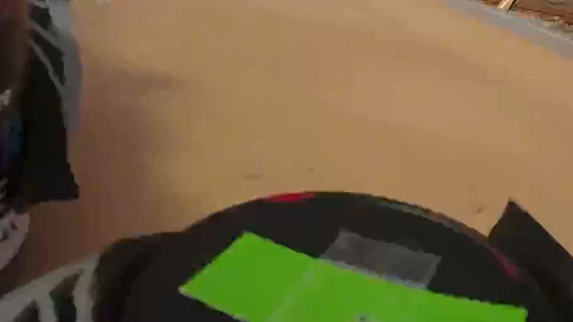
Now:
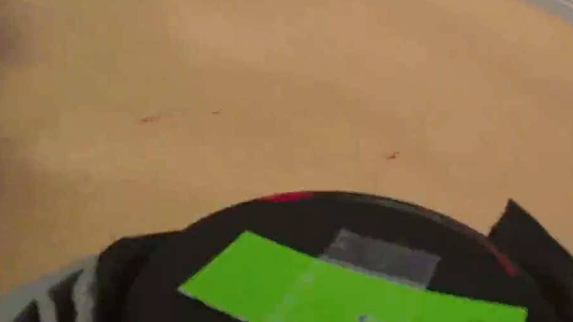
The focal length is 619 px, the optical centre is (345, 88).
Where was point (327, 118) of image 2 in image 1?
[406, 173]
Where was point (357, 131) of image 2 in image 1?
[435, 184]
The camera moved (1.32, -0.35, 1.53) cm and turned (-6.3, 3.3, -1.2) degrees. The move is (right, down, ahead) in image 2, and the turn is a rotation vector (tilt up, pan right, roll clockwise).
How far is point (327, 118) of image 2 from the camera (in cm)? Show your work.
In image 1: (406, 173)
Lens distortion: small
Corrected for the turn = (406, 173) rotated by (6.3, -3.3, 1.2) degrees = (369, 105)
Shift in x = 369 - 327 = 42 px
Pixels from centre = 369 - 345 = 24 px
Depth = (focal length * move right - pixels from centre * move ahead) / shift = (619 * 1.32 - 24 * 1.53) / 42 = (817.08 - 36.72) / 42 = 780.36 / 42 = 18.6 cm
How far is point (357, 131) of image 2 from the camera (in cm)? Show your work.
In image 1: (435, 184)
Lens distortion: small
Corrected for the turn = (435, 184) rotated by (6.3, -3.3, 1.2) degrees = (397, 116)
Shift in x = 397 - 357 = 40 px
Pixels from centre = 397 - 345 = 52 px
Depth = (focal length * move right - pixels from centre * move ahead) / shift = (619 * 1.32 - 52 * 1.53) / 40 = (817.08 - 79.56) / 40 = 737.52 / 40 = 18.4 cm
